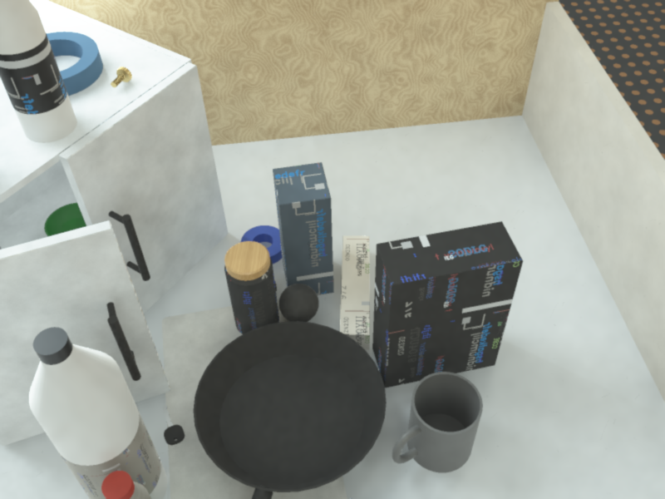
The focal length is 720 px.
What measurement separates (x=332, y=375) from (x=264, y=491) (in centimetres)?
19.7

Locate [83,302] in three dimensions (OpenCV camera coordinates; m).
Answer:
(-0.270, 0.057, 0.777)

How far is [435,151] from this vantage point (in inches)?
50.00

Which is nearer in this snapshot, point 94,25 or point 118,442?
point 118,442

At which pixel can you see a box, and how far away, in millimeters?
(442,301), 834 millimeters

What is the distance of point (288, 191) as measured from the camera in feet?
3.032

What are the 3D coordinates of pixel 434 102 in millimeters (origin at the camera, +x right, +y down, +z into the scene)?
(183, -264, 1286)

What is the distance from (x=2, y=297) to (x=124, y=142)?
235mm

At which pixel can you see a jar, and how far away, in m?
[251, 286], 0.918 m

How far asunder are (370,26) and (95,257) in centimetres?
63.6

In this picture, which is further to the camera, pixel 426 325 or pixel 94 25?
pixel 94 25

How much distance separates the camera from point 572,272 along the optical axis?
3.538 feet

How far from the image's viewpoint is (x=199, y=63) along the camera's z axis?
3.825 ft

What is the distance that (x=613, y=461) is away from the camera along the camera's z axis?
0.876m

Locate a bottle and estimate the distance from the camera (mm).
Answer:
[91,416], 667 mm

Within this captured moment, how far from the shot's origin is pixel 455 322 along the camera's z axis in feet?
2.861

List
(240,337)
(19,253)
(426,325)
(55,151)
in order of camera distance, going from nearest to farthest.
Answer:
(19,253), (55,151), (426,325), (240,337)

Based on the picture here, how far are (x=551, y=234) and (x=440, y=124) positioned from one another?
1.040ft

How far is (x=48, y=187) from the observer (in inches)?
47.80

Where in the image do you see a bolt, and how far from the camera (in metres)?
[121,76], 0.874 metres

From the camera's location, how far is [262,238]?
3.694 feet
